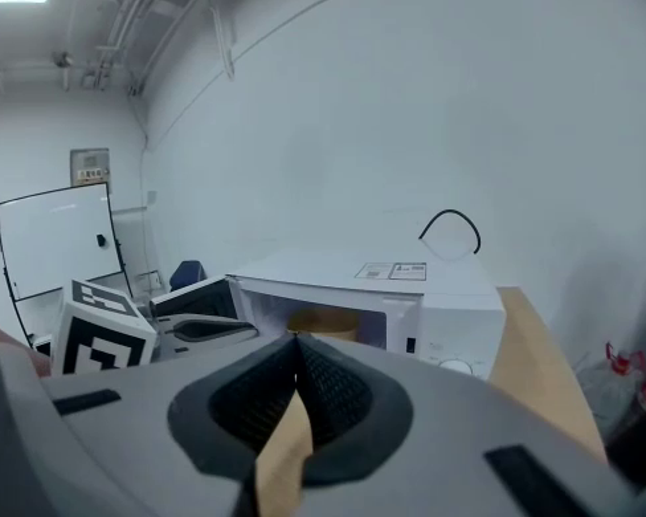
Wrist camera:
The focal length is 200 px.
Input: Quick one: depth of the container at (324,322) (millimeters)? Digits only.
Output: 494
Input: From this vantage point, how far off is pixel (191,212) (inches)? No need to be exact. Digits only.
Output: 52
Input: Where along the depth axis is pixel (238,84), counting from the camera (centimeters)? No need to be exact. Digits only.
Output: 82
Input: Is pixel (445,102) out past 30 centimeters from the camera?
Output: Yes
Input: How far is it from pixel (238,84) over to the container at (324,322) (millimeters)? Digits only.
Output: 1285
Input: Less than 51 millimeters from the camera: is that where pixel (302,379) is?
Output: No
